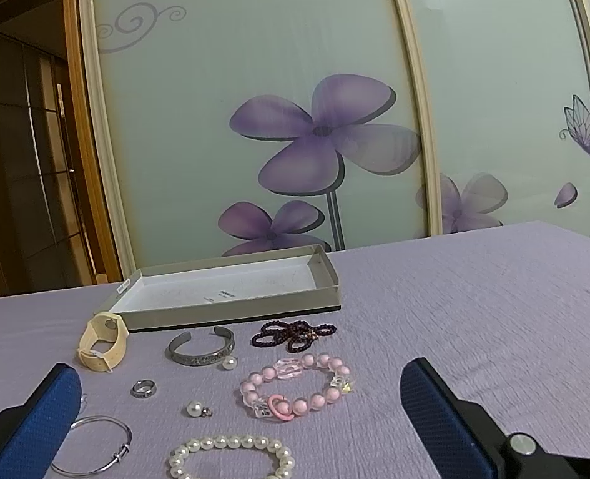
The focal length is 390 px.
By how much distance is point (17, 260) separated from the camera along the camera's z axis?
170.1cm

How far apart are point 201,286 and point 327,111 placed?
1.883ft

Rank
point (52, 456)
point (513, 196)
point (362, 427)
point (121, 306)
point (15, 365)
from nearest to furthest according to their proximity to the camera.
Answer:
point (52, 456), point (362, 427), point (15, 365), point (121, 306), point (513, 196)

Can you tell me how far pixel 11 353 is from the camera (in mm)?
369

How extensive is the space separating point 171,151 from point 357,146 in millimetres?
460

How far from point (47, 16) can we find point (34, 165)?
0.999m

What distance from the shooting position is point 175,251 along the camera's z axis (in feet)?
3.122

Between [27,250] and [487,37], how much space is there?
7.934 feet

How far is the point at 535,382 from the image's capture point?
239 millimetres

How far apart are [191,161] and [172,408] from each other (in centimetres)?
73.0

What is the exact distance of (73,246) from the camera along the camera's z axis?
8.436 ft

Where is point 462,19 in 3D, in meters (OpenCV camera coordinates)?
(0.500, -0.625, 0.898)

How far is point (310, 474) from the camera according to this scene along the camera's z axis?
197 millimetres

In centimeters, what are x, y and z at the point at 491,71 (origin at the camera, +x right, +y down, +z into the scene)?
(58.8, -48.6, 94.3)

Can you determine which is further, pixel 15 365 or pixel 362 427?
pixel 15 365

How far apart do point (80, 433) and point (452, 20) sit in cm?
118.6

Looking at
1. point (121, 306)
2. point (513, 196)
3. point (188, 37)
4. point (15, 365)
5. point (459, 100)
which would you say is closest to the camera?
point (15, 365)

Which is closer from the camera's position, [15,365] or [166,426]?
[166,426]

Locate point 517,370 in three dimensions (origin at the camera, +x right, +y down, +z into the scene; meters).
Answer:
(0.183, 0.100, 0.259)

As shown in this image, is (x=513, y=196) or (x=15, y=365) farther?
(x=513, y=196)

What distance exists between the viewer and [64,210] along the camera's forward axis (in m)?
2.488

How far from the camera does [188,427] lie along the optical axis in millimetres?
248

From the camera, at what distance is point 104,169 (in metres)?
0.867
